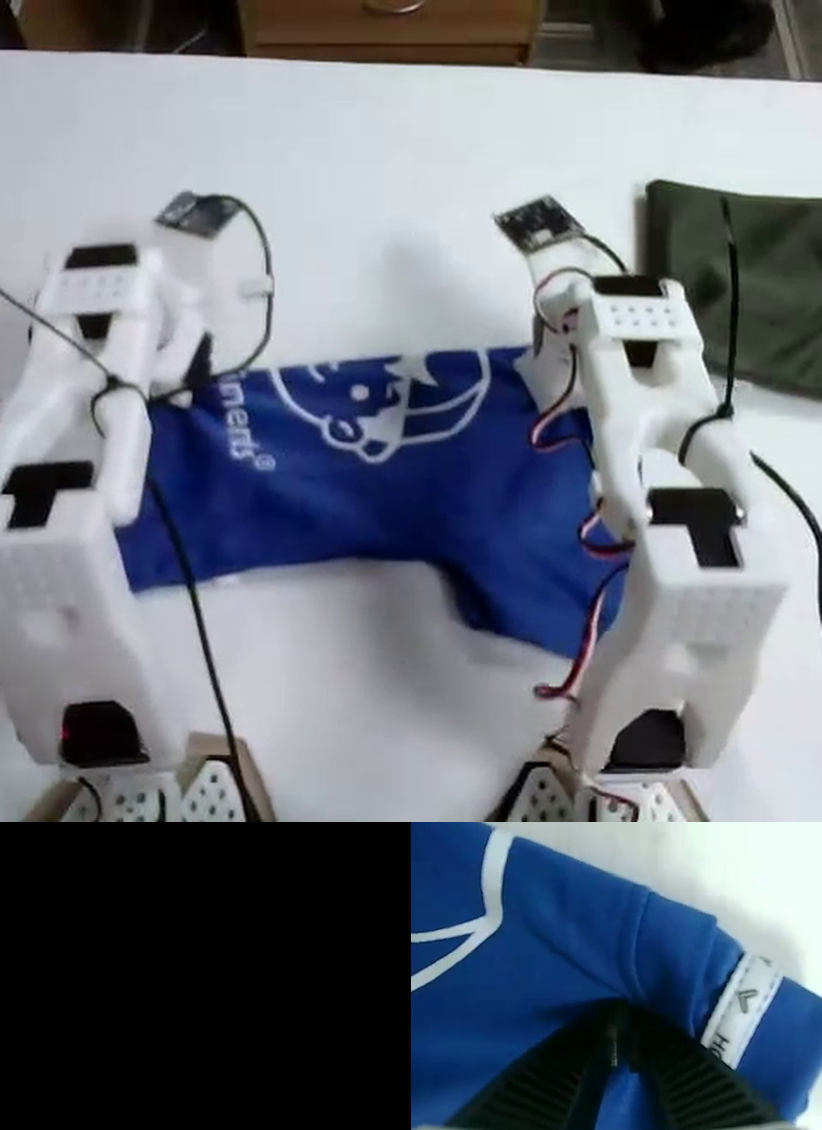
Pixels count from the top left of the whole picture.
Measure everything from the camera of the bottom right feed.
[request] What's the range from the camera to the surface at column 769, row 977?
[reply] About 10.7 centimetres
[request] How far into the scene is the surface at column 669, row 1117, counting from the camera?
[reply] About 8.8 centimetres
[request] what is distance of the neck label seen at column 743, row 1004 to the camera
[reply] About 10.9 centimetres
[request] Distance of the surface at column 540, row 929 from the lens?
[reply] About 11.3 centimetres
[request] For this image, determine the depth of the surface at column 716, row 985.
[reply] About 11.0 centimetres
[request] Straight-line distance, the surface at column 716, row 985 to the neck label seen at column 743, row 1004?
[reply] About 0.9 centimetres
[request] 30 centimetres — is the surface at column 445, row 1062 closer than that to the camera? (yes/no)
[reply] Yes
